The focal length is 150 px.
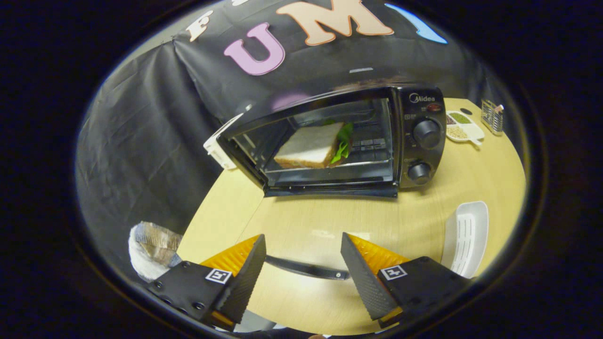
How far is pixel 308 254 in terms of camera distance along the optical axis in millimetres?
224

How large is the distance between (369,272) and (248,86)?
81.0cm

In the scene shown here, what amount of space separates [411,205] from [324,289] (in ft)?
0.670

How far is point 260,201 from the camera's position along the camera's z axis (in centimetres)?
35.1

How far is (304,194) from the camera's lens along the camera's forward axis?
0.273 meters

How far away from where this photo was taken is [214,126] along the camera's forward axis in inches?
29.76

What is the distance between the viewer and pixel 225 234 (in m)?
0.327

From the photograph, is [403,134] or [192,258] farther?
[192,258]

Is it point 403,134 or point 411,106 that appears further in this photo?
point 403,134

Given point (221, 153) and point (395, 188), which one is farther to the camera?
point (221, 153)

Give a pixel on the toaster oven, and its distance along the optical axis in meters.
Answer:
(329,141), 0.218 meters

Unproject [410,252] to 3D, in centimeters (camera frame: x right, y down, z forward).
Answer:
(15.1, 12.6, 15.6)

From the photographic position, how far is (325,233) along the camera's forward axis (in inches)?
9.36

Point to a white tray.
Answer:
(466, 238)

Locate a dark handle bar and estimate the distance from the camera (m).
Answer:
(306,269), 0.195 m

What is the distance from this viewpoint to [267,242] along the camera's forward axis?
0.269 metres

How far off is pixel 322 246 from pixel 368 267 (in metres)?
0.162

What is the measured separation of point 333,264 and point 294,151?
212mm

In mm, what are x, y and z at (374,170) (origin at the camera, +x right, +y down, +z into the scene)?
(112, -9, 232)

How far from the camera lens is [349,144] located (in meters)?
0.218
